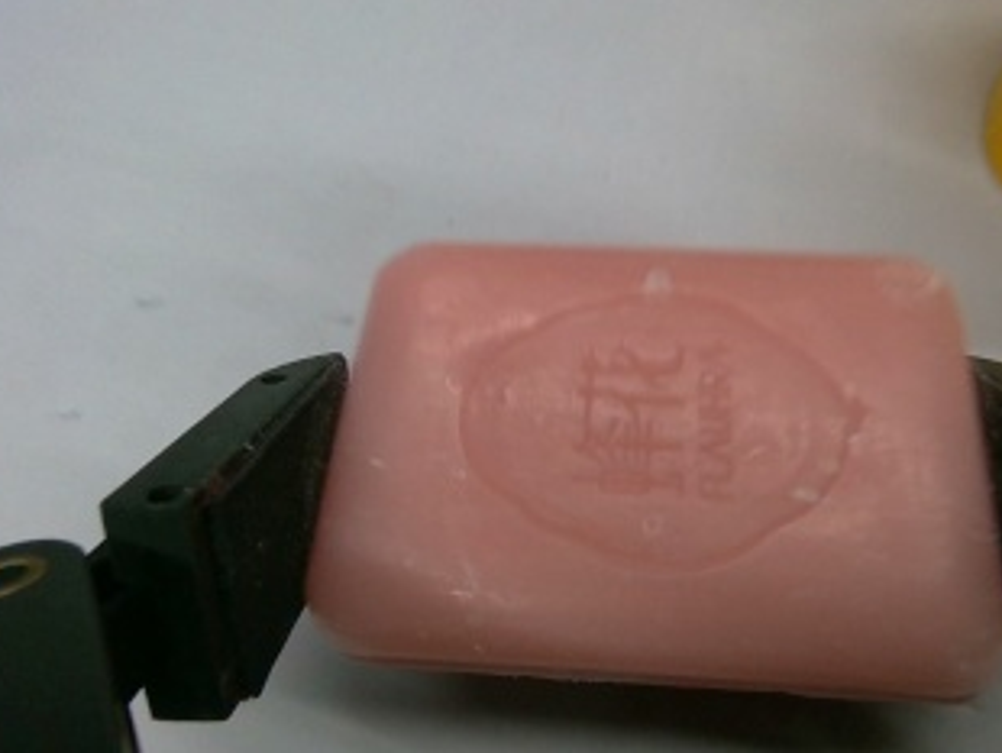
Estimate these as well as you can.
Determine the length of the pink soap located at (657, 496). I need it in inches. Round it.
Approx. 3 inches

